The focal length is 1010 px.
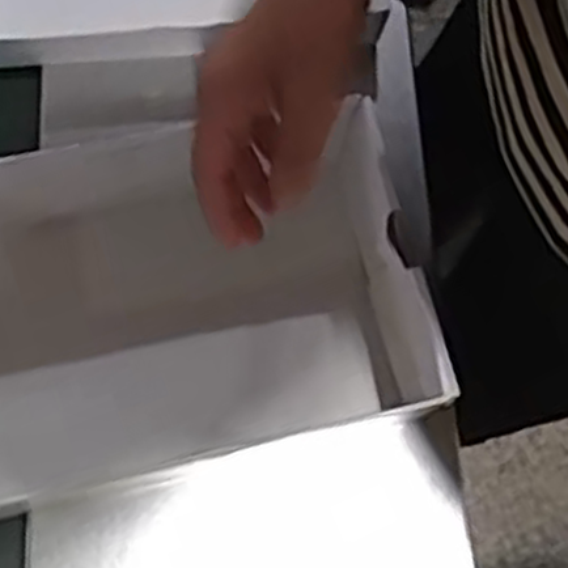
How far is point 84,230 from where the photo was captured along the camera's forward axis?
67.1 cm

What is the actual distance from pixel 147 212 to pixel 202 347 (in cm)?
9.5

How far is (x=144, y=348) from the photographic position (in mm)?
659

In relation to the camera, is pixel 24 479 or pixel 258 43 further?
pixel 24 479

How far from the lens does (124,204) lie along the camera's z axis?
26.27 inches

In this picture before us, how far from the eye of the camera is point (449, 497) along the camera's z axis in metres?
0.648

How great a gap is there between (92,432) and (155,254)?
0.388ft

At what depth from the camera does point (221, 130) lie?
460mm

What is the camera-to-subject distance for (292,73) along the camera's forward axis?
0.456m

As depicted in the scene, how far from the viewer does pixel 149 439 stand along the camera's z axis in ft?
2.141

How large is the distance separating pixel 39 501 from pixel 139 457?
65 mm

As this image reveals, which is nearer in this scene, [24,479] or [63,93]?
[24,479]

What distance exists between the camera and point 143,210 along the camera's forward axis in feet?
2.184

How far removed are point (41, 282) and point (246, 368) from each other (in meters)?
0.146

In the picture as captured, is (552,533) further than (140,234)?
Yes

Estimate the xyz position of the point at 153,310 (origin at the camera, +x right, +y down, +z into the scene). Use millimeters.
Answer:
(-84, 17, 657)

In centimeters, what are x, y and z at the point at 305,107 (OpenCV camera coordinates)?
(1.0, -8.2, 46.4)

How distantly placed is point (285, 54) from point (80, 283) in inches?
10.62

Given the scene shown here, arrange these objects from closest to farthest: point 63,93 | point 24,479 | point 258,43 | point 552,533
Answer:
point 258,43 → point 24,479 → point 63,93 → point 552,533

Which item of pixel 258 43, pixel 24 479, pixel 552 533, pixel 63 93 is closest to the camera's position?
pixel 258 43

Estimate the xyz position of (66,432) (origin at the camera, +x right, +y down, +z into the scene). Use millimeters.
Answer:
(-137, 92, 644)

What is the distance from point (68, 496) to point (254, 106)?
0.990ft

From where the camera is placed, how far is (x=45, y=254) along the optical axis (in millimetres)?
672
